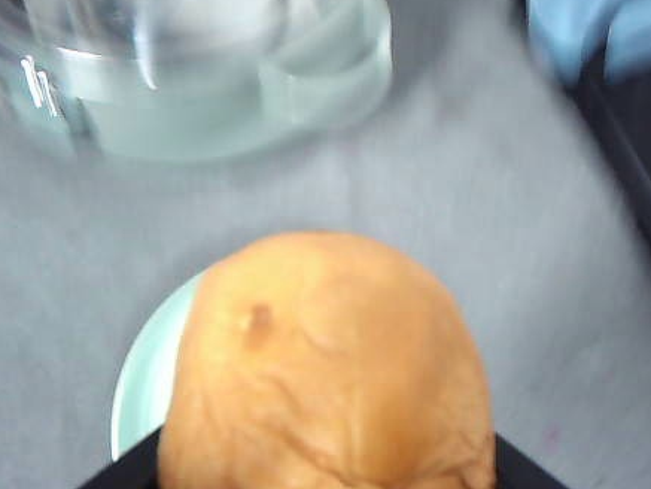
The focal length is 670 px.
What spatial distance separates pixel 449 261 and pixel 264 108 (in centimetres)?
15.8

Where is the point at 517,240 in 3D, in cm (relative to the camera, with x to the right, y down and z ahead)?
(12.5, -0.2, 44.0)

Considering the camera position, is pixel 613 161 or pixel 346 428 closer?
pixel 346 428

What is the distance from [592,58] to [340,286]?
1.350 feet

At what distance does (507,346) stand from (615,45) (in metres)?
0.212

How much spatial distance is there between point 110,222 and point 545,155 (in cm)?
28.9

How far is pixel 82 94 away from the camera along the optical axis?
331 millimetres

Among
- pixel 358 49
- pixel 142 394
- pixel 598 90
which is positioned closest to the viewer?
pixel 358 49

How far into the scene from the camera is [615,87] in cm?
46.0

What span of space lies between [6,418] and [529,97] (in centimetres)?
39.1

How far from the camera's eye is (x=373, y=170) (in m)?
0.447

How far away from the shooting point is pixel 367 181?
44.5 centimetres

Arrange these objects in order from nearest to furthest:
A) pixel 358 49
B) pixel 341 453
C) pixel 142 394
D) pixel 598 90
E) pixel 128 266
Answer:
pixel 341 453
pixel 358 49
pixel 142 394
pixel 128 266
pixel 598 90

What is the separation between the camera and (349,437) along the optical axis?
8.0 cm

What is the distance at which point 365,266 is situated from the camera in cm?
9.6

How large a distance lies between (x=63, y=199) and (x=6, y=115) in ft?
0.229

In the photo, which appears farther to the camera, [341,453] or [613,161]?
[613,161]

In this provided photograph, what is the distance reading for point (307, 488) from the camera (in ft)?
0.256

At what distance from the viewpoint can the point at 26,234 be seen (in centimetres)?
42.3

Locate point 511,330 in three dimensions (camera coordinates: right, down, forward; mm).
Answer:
(117, 54, 424)

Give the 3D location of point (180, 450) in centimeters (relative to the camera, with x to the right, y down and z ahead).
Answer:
(-1.9, 2.7, 8.7)

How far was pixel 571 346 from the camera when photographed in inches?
16.67

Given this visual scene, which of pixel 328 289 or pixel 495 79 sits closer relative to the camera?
pixel 328 289
